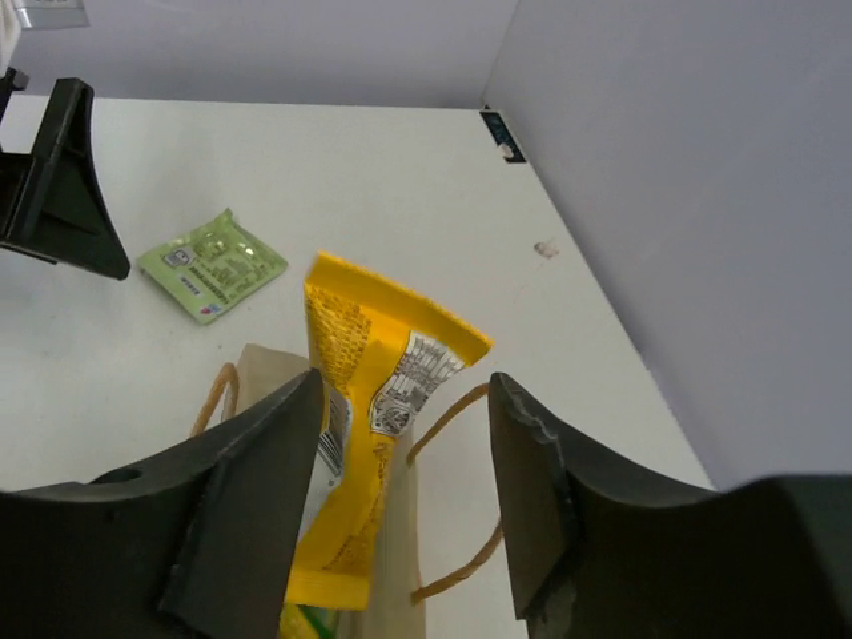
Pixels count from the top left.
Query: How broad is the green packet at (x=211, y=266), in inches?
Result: ~3.8 inches
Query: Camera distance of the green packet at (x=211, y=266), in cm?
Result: ~48.9 centimetres
